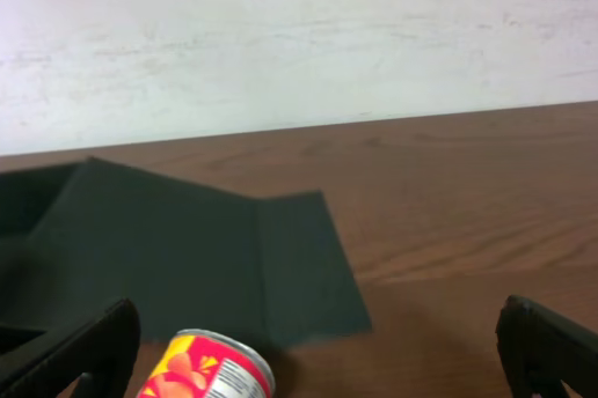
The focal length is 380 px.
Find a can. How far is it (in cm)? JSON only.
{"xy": [212, 367], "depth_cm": 19.1}
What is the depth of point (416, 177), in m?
0.452
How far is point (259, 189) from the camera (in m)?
0.461
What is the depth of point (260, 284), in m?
0.327
